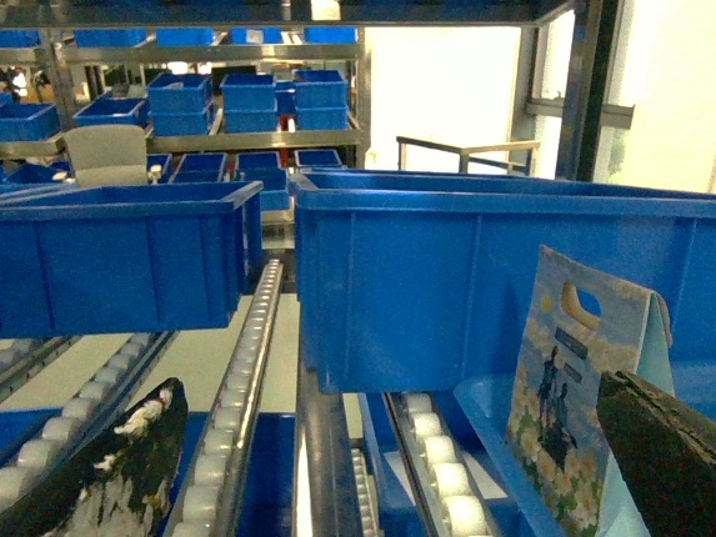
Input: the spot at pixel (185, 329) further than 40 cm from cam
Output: yep
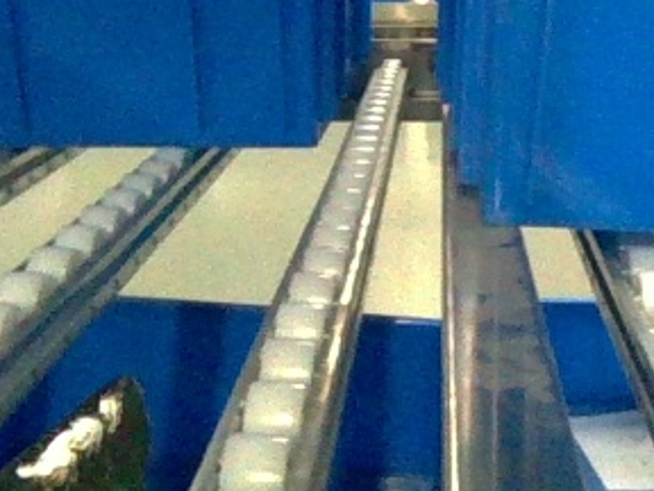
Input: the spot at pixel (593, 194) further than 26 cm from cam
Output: yep
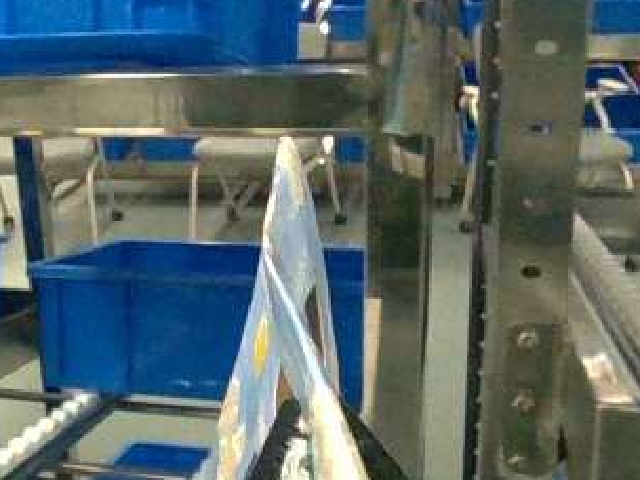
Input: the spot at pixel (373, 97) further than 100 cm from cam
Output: nope
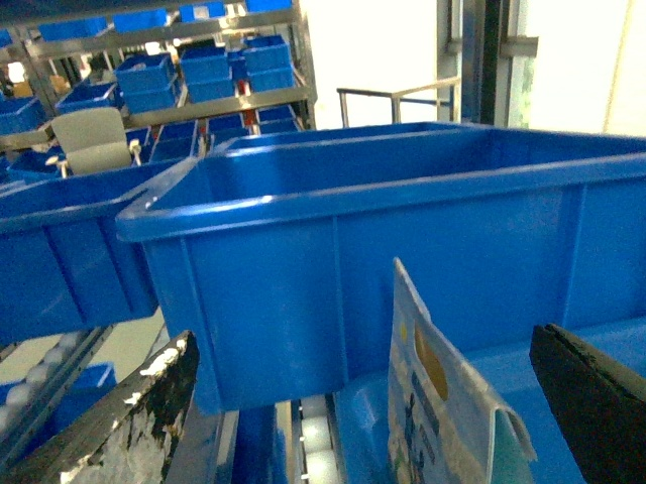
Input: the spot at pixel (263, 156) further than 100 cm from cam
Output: nope
